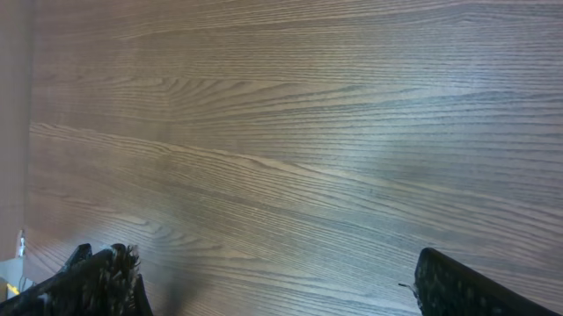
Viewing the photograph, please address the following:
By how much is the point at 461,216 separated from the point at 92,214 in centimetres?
72.1

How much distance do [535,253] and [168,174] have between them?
553mm

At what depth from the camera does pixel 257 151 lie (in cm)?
46.2

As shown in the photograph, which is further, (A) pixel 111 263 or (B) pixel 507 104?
(B) pixel 507 104

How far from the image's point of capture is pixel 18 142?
758 mm

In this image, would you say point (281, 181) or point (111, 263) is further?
point (281, 181)

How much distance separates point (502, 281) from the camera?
0.328 meters

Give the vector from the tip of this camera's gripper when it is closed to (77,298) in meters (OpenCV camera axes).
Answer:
(-0.047, -0.001, -0.029)

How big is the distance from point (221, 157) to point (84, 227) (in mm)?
433

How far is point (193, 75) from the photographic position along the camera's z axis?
0.515 m

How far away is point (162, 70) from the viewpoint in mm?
548

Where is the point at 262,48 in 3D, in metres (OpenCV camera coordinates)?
(-0.026, -0.172, 0.454)

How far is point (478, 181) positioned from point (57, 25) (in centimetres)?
92.9

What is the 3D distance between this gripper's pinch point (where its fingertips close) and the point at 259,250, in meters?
0.390

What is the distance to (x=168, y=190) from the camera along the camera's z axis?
1.798ft

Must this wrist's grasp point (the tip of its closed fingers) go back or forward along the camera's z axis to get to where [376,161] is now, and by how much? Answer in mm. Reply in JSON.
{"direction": "forward", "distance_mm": 289}

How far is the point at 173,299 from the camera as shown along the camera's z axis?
0.549 m

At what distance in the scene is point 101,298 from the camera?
7.5 centimetres

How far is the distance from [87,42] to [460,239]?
80.9 centimetres

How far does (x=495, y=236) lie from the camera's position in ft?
1.081

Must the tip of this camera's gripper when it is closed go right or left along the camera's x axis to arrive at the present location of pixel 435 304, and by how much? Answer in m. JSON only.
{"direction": "right", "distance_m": 0.047}

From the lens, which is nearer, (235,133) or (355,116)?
(355,116)

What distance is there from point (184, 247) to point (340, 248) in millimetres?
297

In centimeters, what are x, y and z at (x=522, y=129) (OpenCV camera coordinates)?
(27.3, -3.0, 31.7)

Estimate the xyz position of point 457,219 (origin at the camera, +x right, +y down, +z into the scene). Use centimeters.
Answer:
(21.8, 7.6, 34.5)

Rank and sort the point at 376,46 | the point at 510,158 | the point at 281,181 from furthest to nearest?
the point at 281,181, the point at 376,46, the point at 510,158

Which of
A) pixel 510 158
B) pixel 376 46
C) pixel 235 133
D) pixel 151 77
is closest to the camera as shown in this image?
pixel 510 158
